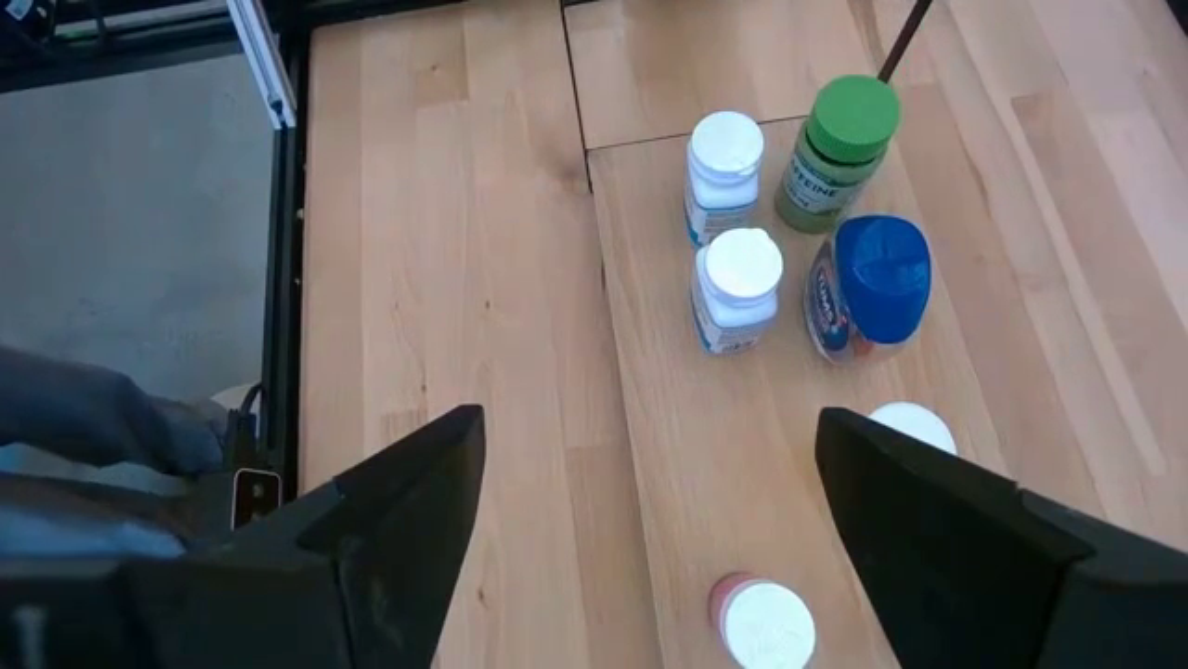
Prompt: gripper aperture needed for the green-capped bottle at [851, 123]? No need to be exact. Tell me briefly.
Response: Somewhere near 2 in.

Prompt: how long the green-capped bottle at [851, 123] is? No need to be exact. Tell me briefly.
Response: I'd say 4 in.

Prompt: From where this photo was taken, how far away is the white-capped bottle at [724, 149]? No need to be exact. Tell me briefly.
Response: About 13 in from the camera.

